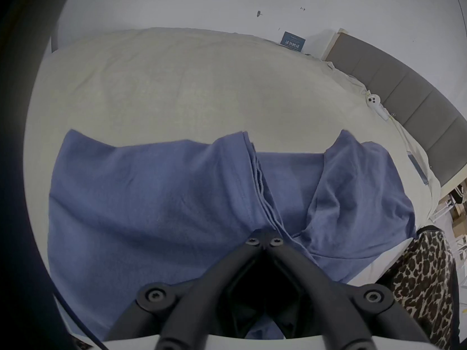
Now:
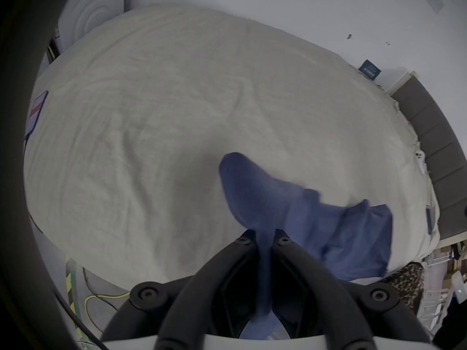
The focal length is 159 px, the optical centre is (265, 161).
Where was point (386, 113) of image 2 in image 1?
[314, 67]
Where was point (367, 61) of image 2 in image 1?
[286, 33]
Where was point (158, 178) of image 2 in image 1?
out of view
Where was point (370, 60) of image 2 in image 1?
[289, 32]
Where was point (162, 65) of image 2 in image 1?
out of view
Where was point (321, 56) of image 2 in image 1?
[225, 35]
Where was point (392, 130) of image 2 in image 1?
[324, 78]
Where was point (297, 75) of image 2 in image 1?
[175, 45]
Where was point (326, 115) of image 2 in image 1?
[200, 64]
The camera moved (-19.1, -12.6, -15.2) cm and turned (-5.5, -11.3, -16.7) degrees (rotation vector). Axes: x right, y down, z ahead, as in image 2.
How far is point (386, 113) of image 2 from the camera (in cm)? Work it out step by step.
Match in image 1: (314, 67)
Lens distortion: too large to triangulate
Estimated depth: about 66.3 cm
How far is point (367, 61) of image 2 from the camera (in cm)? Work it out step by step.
Match in image 1: (286, 33)
Lens distortion: too large to triangulate
Estimated depth: about 86.7 cm
